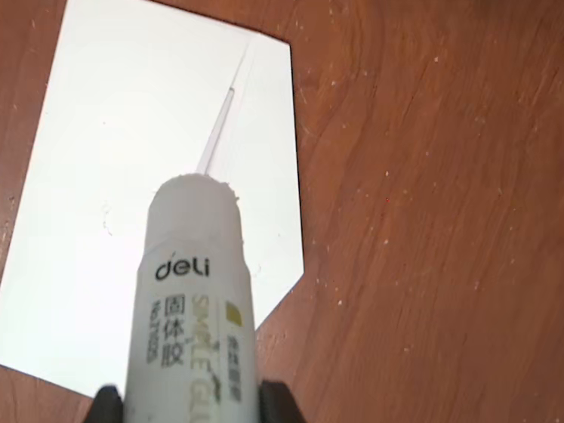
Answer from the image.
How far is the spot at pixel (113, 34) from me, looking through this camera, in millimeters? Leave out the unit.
264

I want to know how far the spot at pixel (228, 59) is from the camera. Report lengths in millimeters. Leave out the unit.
273

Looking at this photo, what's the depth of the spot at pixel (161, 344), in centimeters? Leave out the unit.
9.3

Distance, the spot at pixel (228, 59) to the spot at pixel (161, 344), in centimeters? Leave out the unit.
20.7

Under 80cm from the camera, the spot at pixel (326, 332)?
Yes.

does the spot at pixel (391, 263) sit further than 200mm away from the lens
Yes.

